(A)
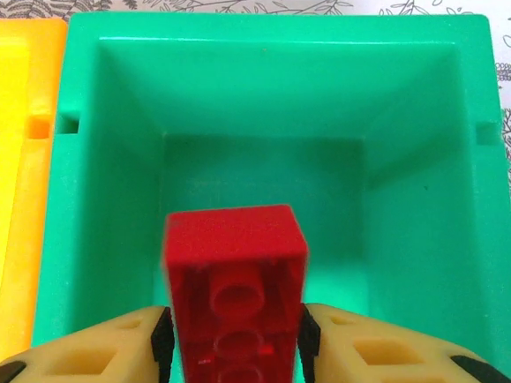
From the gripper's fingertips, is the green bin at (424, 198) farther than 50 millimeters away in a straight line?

yep

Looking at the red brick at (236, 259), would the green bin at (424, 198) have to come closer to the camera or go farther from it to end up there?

closer

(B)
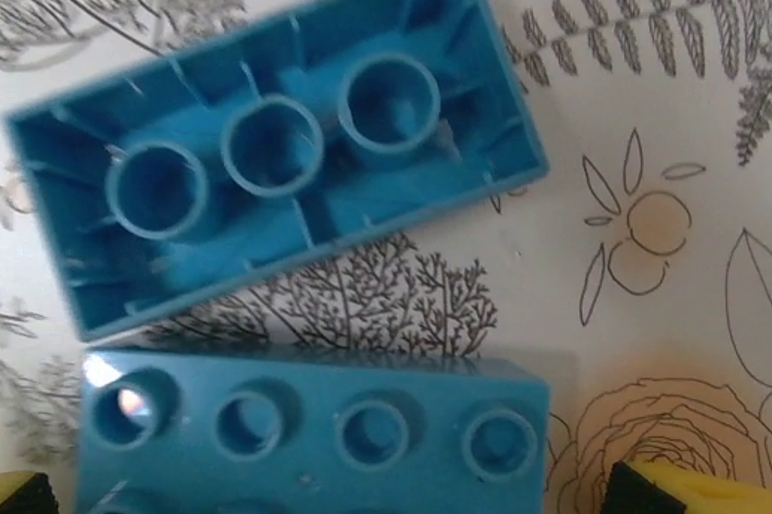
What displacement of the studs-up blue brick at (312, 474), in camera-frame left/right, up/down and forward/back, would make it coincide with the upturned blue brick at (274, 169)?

left: 6 millimeters, then up: 44 millimeters, then forward: 11 millimeters

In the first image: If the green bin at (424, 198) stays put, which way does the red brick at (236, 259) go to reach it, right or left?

right

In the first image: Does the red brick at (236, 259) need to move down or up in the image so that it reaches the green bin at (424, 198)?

up

